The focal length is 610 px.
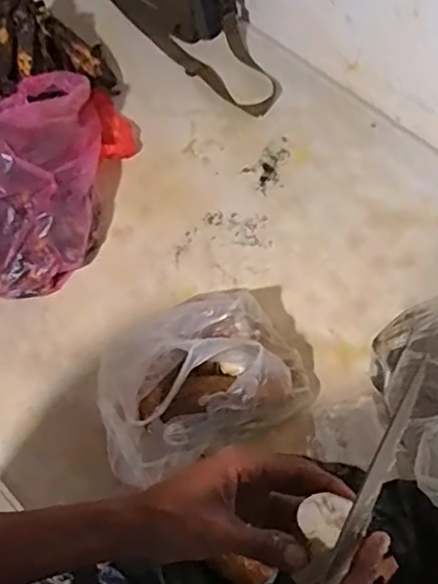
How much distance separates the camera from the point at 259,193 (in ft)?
2.994

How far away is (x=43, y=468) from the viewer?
717 millimetres

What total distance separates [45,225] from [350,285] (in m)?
0.402

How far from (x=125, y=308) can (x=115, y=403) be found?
189 millimetres

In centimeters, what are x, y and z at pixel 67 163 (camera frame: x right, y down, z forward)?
(-19.7, -16.4, 83.6)

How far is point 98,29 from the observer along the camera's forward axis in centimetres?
105.6

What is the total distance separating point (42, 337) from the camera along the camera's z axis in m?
0.808

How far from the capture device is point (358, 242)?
857 mm

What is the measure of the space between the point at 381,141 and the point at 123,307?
0.457 meters

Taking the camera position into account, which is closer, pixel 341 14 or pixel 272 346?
pixel 272 346

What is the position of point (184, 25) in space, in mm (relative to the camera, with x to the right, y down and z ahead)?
(-53, -413, 1027)

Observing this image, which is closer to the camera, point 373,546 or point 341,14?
point 373,546

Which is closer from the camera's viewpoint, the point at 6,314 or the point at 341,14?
the point at 6,314

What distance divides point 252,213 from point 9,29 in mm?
419

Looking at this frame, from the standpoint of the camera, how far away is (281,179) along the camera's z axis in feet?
3.028

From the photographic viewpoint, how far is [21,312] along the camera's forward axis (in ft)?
2.723

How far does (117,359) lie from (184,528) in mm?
293

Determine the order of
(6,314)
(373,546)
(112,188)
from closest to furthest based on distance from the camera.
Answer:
1. (373,546)
2. (6,314)
3. (112,188)

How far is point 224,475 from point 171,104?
0.745 meters

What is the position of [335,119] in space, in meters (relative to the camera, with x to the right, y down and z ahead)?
(0.179, -0.260, 0.974)

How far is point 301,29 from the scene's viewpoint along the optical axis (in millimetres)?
1017

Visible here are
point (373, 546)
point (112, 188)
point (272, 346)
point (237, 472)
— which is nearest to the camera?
point (373, 546)

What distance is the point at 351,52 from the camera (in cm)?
94.1
